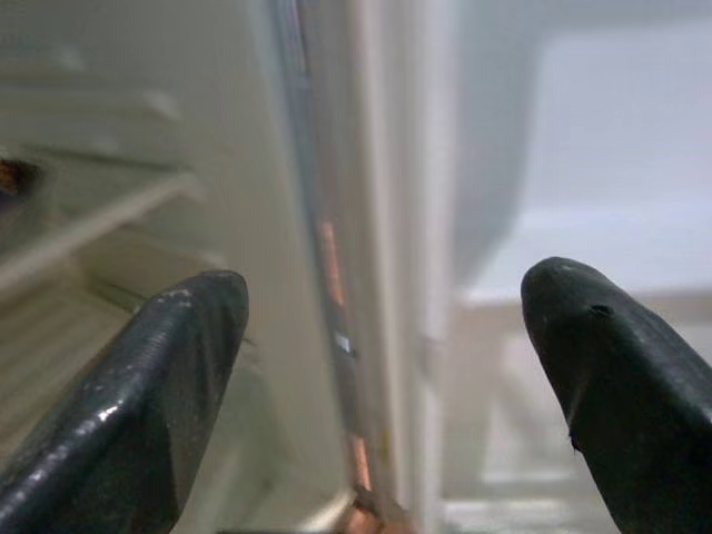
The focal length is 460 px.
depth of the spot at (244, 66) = 266 millimetres
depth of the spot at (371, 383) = 392 millimetres
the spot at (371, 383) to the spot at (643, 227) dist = 238 millimetres
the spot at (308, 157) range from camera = 292 millimetres
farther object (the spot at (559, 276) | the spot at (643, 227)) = the spot at (643, 227)
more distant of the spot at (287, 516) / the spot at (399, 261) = the spot at (287, 516)
